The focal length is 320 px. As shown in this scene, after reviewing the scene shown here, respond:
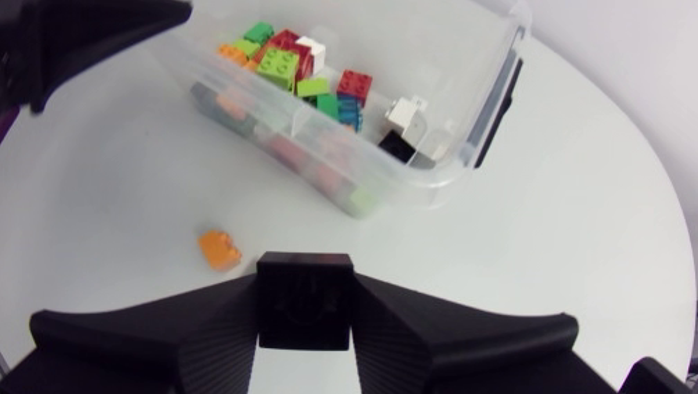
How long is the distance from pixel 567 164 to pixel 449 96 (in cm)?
20.3

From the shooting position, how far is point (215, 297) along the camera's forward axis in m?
0.065

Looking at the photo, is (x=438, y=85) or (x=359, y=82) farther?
(x=359, y=82)

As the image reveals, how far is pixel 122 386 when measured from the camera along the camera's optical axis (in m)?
0.030

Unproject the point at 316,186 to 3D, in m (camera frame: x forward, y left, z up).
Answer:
(0.288, 0.030, 0.010)

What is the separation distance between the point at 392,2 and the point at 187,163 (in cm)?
25.6

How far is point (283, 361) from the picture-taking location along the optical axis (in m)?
0.250

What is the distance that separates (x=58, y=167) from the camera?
0.282 meters

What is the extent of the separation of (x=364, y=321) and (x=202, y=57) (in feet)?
0.449

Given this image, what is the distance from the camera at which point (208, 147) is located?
1.001 feet

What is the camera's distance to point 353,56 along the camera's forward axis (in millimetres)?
310

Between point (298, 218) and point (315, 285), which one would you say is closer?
point (315, 285)

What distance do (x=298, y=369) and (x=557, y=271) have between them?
0.293 meters

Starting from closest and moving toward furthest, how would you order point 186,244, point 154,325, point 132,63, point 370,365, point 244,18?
point 154,325 → point 370,365 → point 186,244 → point 244,18 → point 132,63

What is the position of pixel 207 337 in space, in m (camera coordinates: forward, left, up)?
(0.049, 0.025, -0.026)

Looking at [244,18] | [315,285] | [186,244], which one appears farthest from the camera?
[244,18]

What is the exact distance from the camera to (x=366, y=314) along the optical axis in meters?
0.080

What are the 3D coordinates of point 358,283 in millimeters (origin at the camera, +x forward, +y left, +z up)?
(89, -3, -25)

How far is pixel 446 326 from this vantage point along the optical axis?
2.01 inches

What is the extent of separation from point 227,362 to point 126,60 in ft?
1.525

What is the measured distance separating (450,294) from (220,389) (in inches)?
10.25

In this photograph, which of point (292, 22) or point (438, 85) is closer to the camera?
point (438, 85)

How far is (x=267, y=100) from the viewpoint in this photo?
127mm
